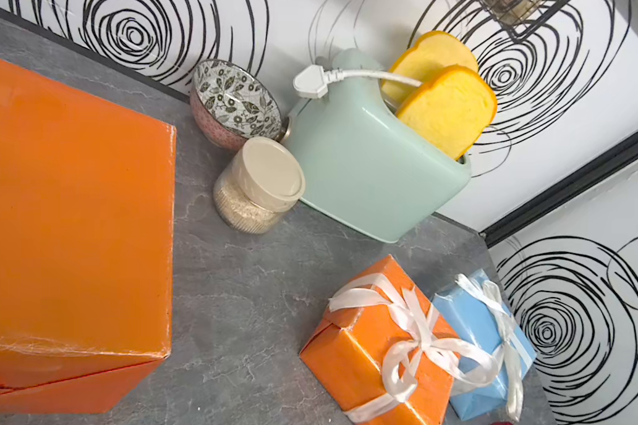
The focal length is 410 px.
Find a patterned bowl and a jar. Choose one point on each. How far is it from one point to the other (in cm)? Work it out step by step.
Patterned bowl: pixel (233, 107), depth ≈ 54.0 cm
Jar: pixel (262, 181), depth ≈ 41.7 cm
Gap across the image ≈ 11.4 cm
Depth gap = 54.0 - 41.7 = 12.3 cm
Straight-line distance = √(gap across the image² + depth gap²) = √(11.4² + 12.3²) = 16.8 cm
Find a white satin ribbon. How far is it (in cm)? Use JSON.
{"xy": [352, 297], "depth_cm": 41.4}
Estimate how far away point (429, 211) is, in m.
0.56
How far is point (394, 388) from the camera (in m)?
0.38
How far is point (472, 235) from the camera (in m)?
0.84
